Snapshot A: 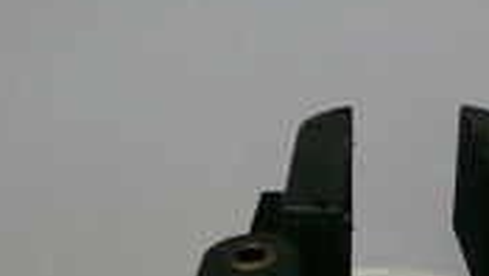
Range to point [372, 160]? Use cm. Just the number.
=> 22.8
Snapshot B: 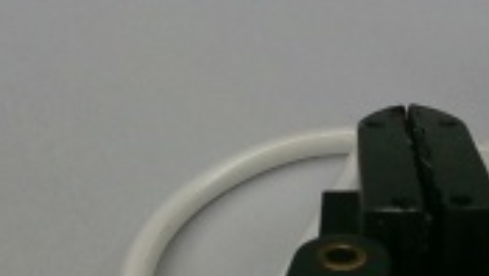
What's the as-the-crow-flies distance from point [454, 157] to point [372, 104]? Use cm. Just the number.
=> 8.0
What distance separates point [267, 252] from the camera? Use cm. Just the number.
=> 14.0
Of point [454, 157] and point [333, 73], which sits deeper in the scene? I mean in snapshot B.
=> point [333, 73]
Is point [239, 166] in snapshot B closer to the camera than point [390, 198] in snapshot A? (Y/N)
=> Y
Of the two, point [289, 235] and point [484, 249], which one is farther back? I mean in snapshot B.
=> point [289, 235]
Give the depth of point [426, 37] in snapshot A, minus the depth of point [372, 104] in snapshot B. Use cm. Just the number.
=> 11.5
